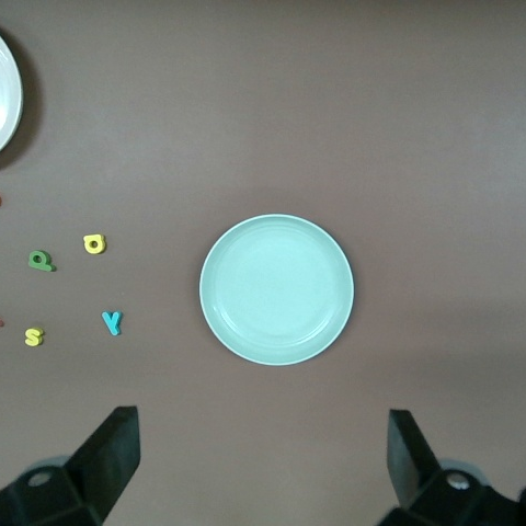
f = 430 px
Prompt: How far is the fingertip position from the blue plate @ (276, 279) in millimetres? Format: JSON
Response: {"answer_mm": 405}

